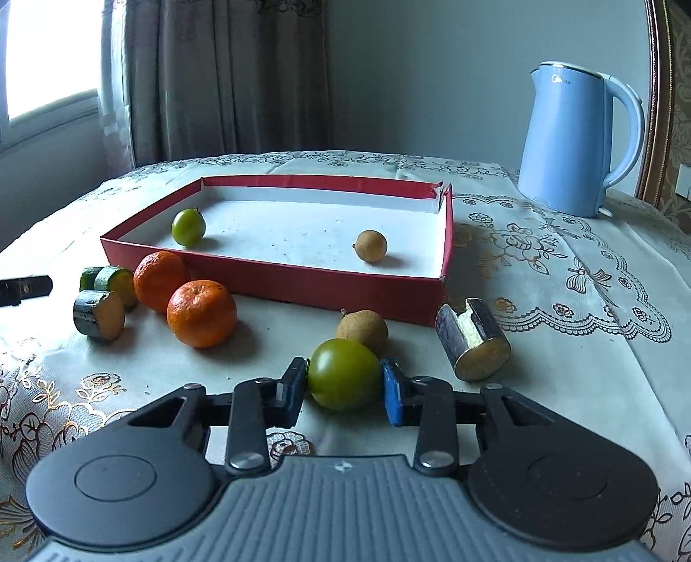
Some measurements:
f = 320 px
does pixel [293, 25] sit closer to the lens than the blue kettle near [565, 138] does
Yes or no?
No.
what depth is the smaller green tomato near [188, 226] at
I'd estimate 28 cm.
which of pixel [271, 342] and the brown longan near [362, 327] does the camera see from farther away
The more distant is pixel [271, 342].
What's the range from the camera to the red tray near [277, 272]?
20 cm, roughly.
